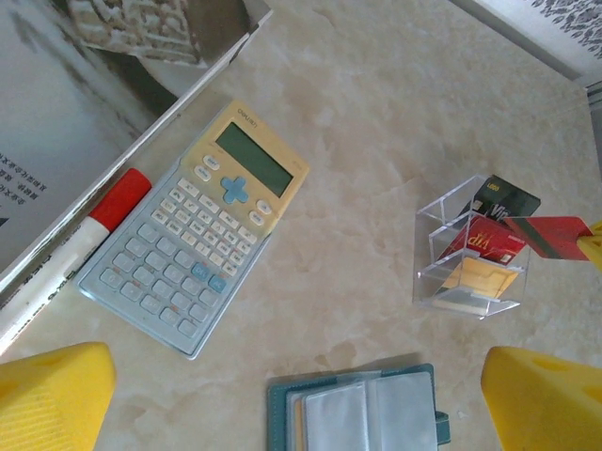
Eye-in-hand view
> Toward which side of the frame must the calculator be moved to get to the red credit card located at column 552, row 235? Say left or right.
Right
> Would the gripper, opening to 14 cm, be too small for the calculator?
Nope
